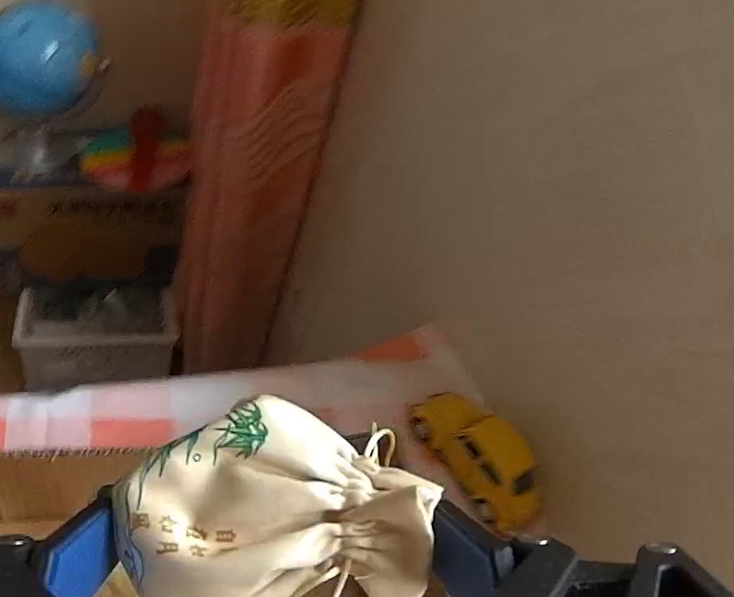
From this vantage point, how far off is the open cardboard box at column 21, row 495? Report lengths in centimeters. Looks like 25.1 centimeters.
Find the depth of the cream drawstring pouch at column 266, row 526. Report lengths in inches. That's 4.9 inches.
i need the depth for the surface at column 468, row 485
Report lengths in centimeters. 38.8 centimeters from the camera.
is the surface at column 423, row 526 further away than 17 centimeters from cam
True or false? False
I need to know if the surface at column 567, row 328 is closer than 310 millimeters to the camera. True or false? False
